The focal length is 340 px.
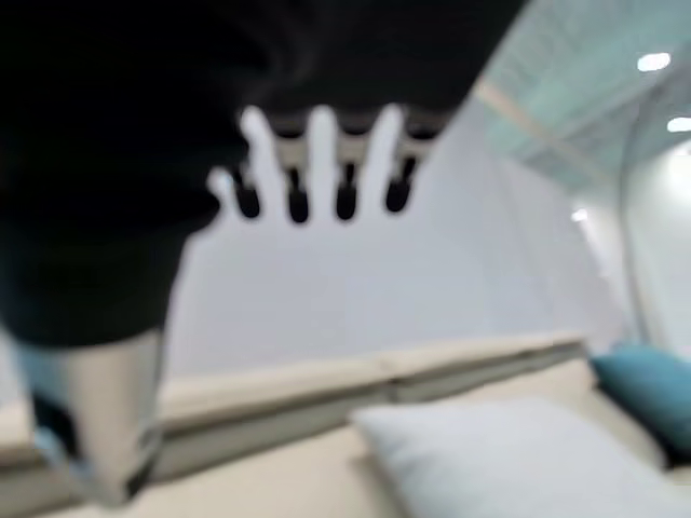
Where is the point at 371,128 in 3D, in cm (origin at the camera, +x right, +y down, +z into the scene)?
(1.3, -4.6, 10.7)

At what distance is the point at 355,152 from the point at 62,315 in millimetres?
103

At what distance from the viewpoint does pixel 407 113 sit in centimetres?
8.8

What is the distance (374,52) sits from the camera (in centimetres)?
6.8

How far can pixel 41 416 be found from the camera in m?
0.080

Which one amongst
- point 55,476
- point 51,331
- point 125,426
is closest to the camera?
point 51,331

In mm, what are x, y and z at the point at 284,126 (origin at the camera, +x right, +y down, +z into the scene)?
(-12, -41, 94)

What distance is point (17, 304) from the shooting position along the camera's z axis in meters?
0.061

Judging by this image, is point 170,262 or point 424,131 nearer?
point 170,262

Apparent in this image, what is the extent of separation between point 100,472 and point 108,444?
1.9cm

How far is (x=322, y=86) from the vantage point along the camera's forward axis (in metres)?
0.073

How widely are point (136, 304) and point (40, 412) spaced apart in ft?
0.129

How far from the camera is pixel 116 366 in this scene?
2.98 inches

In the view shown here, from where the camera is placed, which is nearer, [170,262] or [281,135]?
[170,262]

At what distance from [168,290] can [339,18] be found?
67 millimetres

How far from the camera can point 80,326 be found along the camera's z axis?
66mm

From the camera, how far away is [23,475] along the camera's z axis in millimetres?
214
